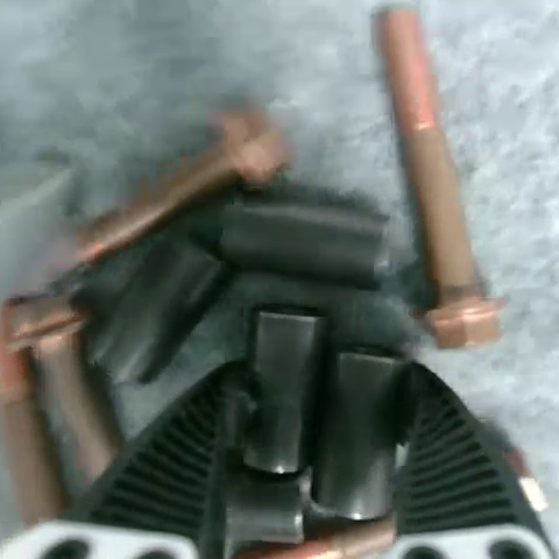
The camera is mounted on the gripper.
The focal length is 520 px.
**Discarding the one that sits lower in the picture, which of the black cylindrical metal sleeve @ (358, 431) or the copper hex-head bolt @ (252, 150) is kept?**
the copper hex-head bolt

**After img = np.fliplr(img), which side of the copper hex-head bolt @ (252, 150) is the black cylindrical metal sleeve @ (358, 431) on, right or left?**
left

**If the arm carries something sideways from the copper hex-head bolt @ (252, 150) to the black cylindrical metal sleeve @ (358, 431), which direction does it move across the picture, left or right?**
right

